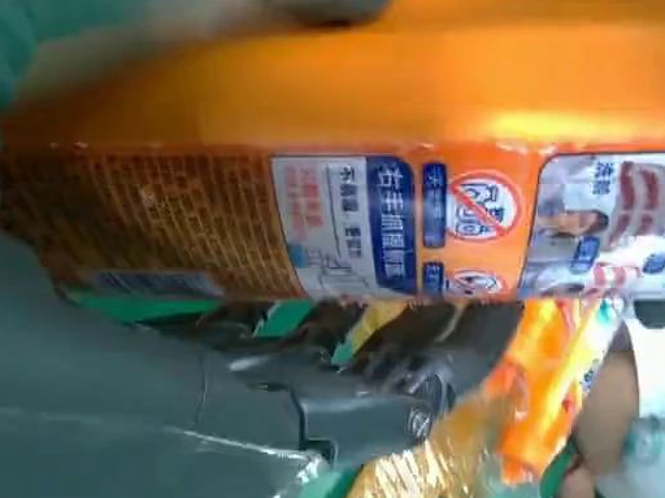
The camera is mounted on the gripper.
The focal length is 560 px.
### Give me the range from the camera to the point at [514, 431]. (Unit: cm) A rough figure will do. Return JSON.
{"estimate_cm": 53}

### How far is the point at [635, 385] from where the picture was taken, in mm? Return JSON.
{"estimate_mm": 677}

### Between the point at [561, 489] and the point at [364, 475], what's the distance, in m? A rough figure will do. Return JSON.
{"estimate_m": 0.56}

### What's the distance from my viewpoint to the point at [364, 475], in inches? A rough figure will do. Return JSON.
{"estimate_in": 15}

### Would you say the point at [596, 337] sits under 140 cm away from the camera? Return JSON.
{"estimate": true}

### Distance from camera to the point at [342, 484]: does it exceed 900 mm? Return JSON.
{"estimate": false}

